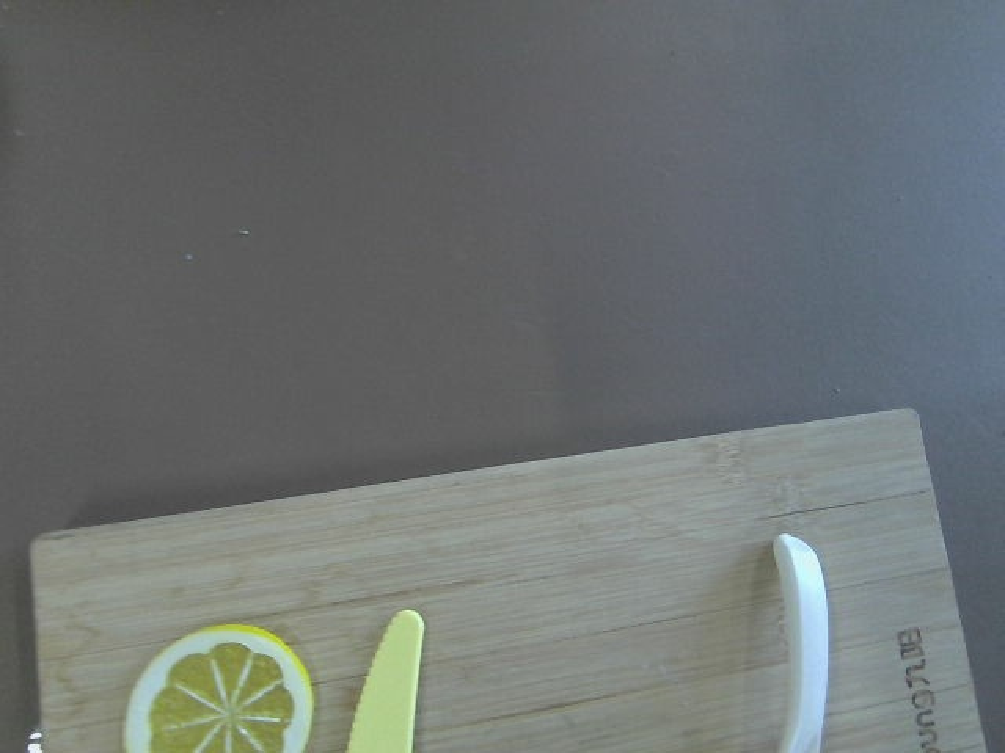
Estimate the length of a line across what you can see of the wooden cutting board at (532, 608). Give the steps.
Real size ≈ 32.9 cm
Endpoints: (39, 643), (950, 580)
Size in the image = √((950 − 39)² + (643 − 580)²) = 913 px
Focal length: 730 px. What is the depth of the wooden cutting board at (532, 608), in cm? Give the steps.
Depth = focal length × real size ÷ size in the image = 730 × 32.9 ÷ 913 = 26.3 cm
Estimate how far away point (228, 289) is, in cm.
27.7
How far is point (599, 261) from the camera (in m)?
0.30
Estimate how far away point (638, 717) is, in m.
0.26
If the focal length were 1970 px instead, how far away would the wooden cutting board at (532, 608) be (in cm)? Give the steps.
Depth = focal length × real size ÷ size in the image = 1970 × 32.9 ÷ 913 = 71.0 cm
